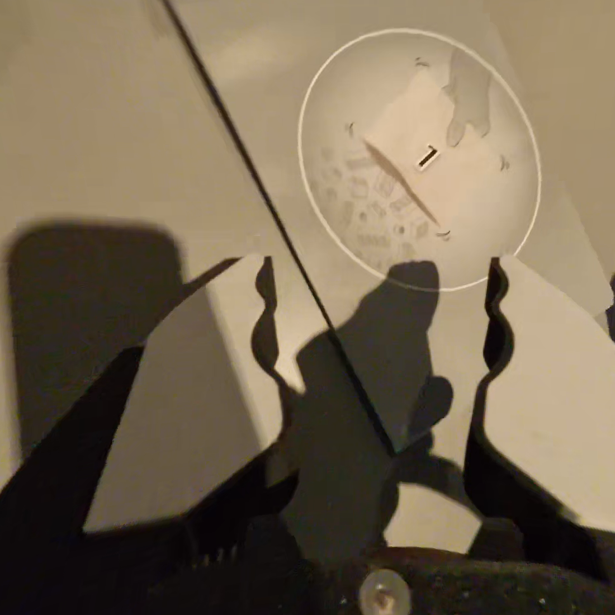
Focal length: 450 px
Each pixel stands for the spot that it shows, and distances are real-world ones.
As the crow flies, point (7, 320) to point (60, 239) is 28 mm.
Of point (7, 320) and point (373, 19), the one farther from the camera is point (373, 19).
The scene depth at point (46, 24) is 161 mm.
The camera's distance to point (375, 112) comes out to 174 mm.
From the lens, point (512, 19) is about 198 mm away.
